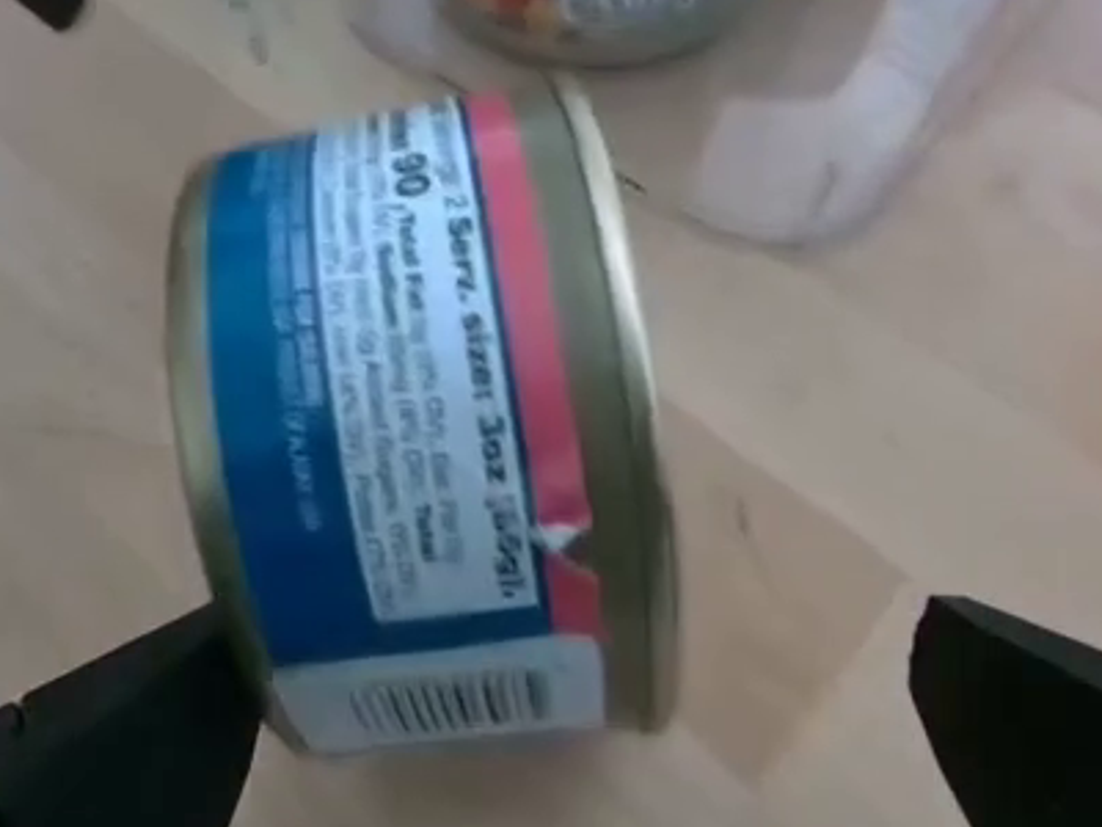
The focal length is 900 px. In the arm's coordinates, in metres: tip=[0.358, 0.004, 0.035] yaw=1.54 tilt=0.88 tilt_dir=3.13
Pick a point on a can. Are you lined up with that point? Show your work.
Can: at (411, 370)
Spot straight below the gripper: (583, 628)
Gap right in the picture ≈ -0.017 m
Gap up in the picture ≈ 0.009 m
Picture right, in the arm's axes = (cos(yaw), sin(yaw)) = (cos(1.54), sin(1.54)) = (0.031, 1.000)
Picture up, in the arm's axes = (-sin(yaw), cos(yaw)) = (-1.000, 0.031)
Move = gap right × picture right + gap up × picture up = -0.017 × (0.031, 1.000) + 0.009 × (-1.000, 0.031) = (-0.010, -0.017) m
Target = tip + move = (0.358, 0.004) + (-0.010, -0.017) = (0.348, -0.013) m
Length of the move = √((-0.010)² + (-0.017)²) = 0.01972 m
Lined up (within 0.02 m)? 0.01972 < 0.02, so yes
